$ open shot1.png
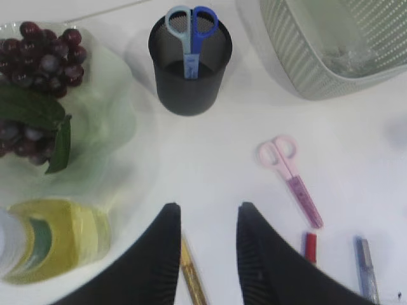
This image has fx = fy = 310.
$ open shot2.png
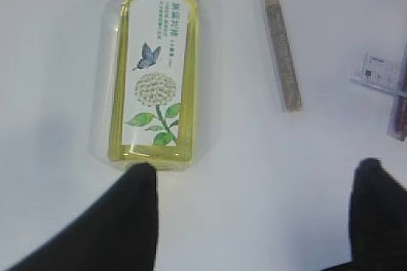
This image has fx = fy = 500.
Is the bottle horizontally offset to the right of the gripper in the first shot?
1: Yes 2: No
2
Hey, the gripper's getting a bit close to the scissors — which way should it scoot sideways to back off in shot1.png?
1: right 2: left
1
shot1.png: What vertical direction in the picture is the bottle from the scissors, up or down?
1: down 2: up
1
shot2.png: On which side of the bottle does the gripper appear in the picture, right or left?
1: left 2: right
2
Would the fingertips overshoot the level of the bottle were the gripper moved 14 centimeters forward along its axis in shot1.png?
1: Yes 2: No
1
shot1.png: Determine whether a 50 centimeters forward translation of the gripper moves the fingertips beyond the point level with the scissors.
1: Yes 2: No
1
